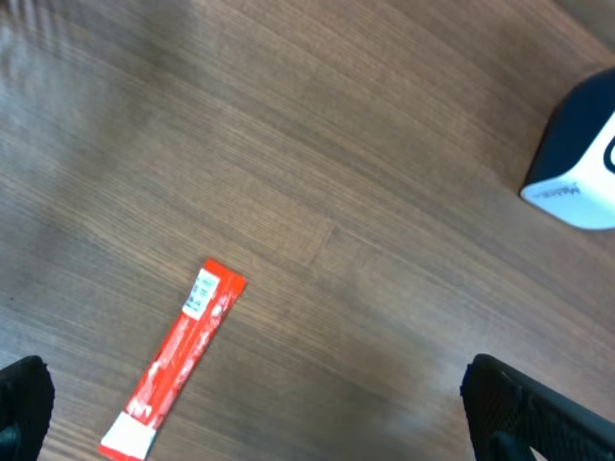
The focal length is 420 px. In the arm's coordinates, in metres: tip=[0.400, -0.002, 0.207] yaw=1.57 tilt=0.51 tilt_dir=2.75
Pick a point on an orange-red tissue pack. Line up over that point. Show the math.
Orange-red tissue pack: pixel (221, 283)
Going straight down, the gripper lands at: (194, 279)
Gap right in the image ≈ 0.020 m
Gap up in the image ≈ -0.002 m
Image right, in the arm's axes = (cos(yaw), sin(yaw)) = (cos(1.57), sin(1.57)) = (0.001, 1.000)
Image up, in the arm's axes = (-sin(yaw), cos(yaw)) = (-1.000, 0.001)
Move = gap right * image right + gap up * image up = 0.020 * (0.001, 1.000) + (-0.002) * (-1.000, 0.001) = (0.002, 0.020) m
New position = tip + move = (0.400, -0.002) + (0.002, 0.020) = (0.402, 0.018) m
Length of the move = sqrt(0.002^2 + 0.020^2) = 0.02010 m
Lined up already (within 0.02 m)? 0.02010 >= 0.02, so no
